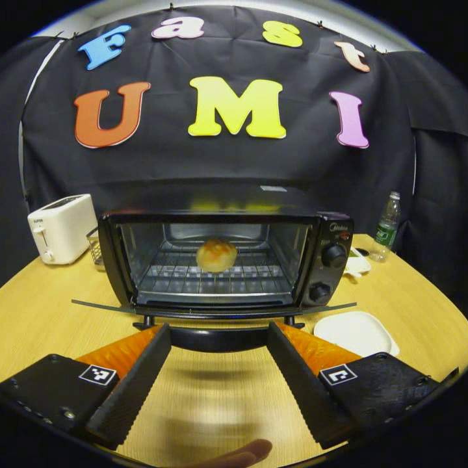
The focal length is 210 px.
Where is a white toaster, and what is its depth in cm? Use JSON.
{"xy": [61, 223], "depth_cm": 39.1}
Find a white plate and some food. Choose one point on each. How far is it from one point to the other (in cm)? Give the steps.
White plate: pixel (353, 329), depth ~ 25.3 cm
Food: pixel (217, 251), depth ~ 32.8 cm
Gap in the image plane ~ 25.9 cm
Depth gap = 32.8 - 25.3 = 7.5 cm
Total distance = sqrt(gap in the image plane**2 + depth gap**2) = sqrt(25.9**2 + 7.5**2) = 27.0 cm
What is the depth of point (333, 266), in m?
0.242
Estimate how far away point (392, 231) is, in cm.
39.9
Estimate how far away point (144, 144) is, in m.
0.589
